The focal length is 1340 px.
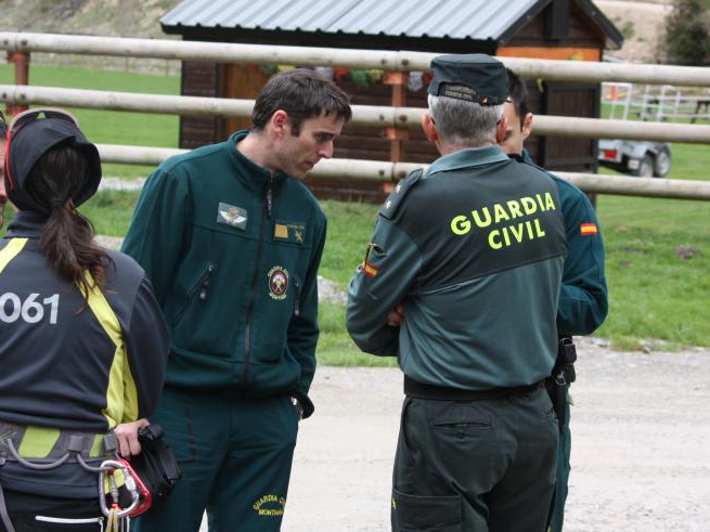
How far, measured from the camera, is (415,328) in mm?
3783

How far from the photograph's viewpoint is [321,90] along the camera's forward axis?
13.3 ft

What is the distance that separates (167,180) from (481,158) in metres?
0.96

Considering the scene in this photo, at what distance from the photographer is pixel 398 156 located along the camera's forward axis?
12411 mm

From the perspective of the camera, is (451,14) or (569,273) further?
(451,14)

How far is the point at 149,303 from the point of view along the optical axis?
125 inches

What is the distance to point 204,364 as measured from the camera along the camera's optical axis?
4006mm

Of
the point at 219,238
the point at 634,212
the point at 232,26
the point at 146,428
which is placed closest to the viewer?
the point at 146,428

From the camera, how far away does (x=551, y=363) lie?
12.6 feet

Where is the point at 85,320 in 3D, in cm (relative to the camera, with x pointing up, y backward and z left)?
(-12, -301, 61)

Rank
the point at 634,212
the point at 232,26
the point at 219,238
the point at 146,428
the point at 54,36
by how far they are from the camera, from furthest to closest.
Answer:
the point at 634,212
the point at 232,26
the point at 54,36
the point at 219,238
the point at 146,428

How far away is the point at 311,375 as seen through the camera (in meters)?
4.33

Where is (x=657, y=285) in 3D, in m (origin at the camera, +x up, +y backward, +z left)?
(-0.15, -10.55, -2.34)

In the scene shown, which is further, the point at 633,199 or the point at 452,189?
the point at 633,199

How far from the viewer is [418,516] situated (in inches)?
146

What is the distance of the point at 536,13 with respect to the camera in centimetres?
1578

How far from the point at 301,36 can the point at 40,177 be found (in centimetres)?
1300

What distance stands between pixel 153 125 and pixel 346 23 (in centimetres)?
1564

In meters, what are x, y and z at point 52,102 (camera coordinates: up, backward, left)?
(1.57, -12.72, 2.89)

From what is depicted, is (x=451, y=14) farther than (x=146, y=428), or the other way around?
(x=451, y=14)

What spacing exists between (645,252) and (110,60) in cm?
4554

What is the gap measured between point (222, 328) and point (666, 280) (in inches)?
287

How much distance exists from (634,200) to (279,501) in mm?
19859
